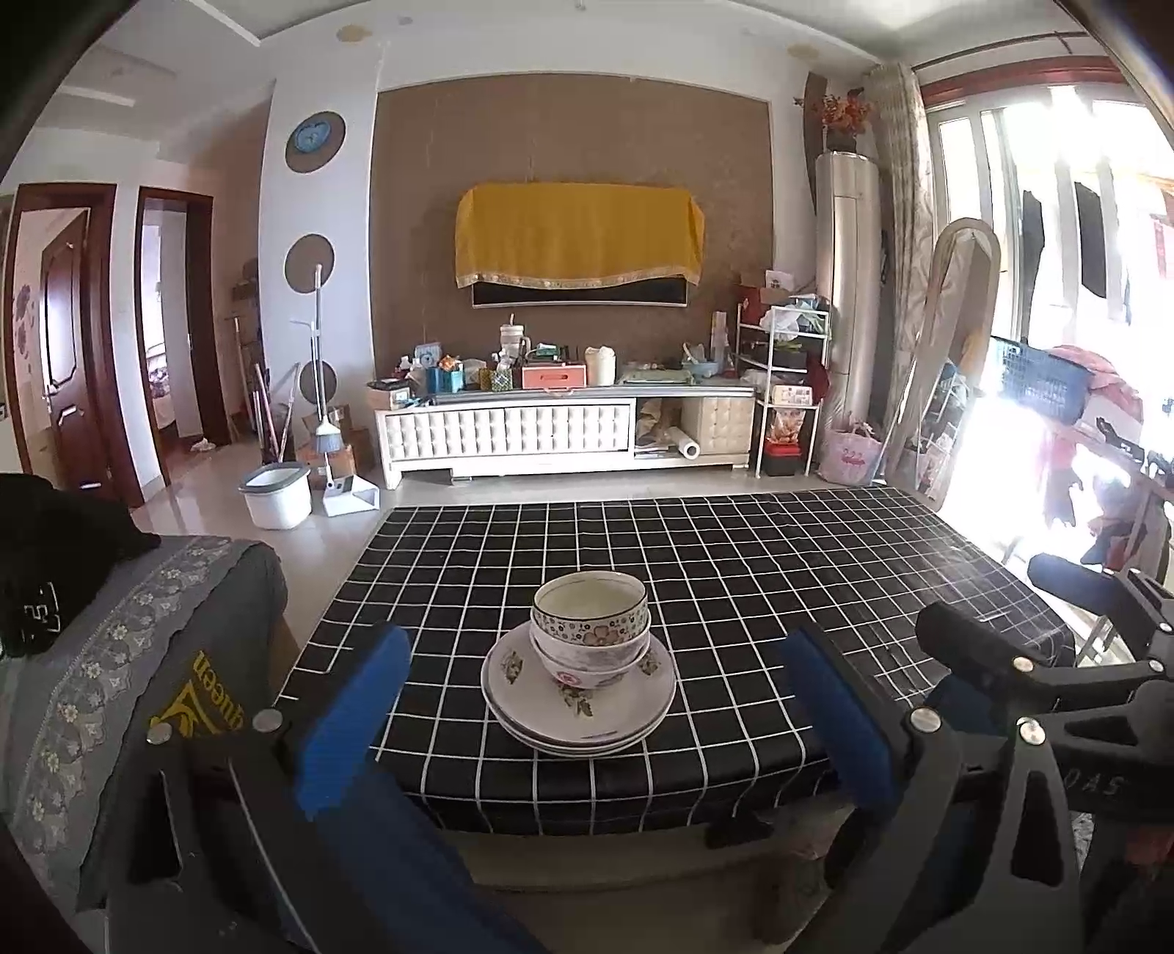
Q1. which is tinier in reality, the white bucket seen at <275, 492> or the cream bowl seen at <593, 607>?
A1. the cream bowl

Q2. in the image, relative to the white bucket seen at <275, 492>, is the white plate seen at <560, 717> left or right?
A2. right

Q3. The white bucket seen at <275, 492> is the destination. Which way should the cream bowl seen at <593, 607> be pushed: left or right?
A3. left

Q4. To get to the white bucket seen at <275, 492>, which way along the depth axis does the white plate seen at <560, 717> move, closer to the camera or farther from it?
A4. farther

